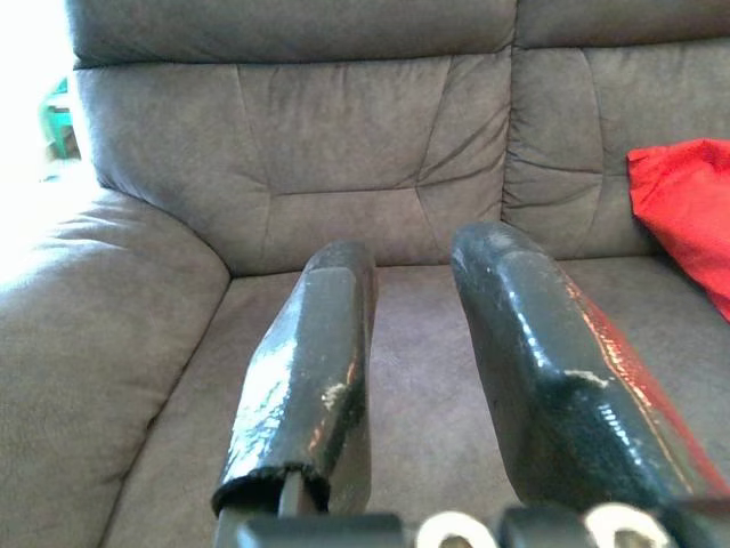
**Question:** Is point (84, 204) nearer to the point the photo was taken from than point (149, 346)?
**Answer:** No.

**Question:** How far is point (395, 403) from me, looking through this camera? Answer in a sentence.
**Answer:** I'd estimate 46.6 cm.

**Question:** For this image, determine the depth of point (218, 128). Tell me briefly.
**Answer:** Looks like 66.2 cm.

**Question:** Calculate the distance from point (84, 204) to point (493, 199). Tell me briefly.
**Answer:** Around 62.2 cm.

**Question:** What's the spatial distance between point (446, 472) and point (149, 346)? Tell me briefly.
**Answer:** About 34.6 cm.

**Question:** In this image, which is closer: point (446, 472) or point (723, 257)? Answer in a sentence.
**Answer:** Point (446, 472) is the nearer one.

